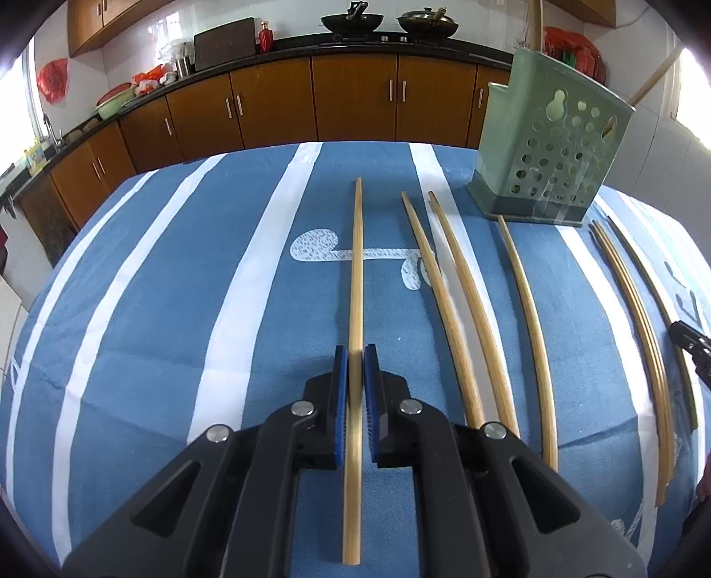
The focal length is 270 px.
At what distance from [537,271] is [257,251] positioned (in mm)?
200

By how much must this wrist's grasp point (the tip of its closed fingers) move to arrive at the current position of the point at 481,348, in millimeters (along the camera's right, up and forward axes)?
(68, 4, 2)

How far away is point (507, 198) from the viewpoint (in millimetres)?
187

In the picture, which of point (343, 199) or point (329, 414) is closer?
point (329, 414)

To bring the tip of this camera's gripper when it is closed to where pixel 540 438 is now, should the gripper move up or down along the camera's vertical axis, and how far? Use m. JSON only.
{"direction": "down", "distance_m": 0.039}

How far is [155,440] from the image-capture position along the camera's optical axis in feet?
0.323

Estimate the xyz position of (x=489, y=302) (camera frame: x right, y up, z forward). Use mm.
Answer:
(81, -7, 151)

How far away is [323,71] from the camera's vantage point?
2.983 feet

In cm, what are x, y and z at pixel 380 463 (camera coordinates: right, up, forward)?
(0.7, -5.0, 6.7)

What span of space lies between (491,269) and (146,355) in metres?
0.230

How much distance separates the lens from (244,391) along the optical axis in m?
0.120

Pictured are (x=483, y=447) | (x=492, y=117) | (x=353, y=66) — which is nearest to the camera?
(x=483, y=447)

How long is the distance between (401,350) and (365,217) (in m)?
0.111

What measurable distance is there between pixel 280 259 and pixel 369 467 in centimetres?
13.5

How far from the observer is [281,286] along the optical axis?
6.34 inches

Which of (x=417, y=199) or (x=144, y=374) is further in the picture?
(x=417, y=199)

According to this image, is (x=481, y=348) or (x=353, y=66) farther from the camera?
(x=353, y=66)

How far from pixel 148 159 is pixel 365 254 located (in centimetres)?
169.4

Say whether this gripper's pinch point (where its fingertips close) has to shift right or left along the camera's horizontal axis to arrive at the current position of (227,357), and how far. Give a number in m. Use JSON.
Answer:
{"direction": "left", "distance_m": 0.068}

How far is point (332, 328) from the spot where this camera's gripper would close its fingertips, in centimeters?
2.2

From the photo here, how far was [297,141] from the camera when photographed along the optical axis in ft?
3.871

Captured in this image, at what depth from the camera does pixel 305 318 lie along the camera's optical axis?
0.147 m

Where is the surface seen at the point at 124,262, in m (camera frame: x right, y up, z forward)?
(-0.211, 0.025, 0.183)

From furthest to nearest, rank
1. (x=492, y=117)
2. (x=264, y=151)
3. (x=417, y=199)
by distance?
(x=264, y=151), (x=417, y=199), (x=492, y=117)

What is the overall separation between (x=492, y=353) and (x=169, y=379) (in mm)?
176

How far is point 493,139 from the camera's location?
172 millimetres

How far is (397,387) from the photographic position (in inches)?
3.66
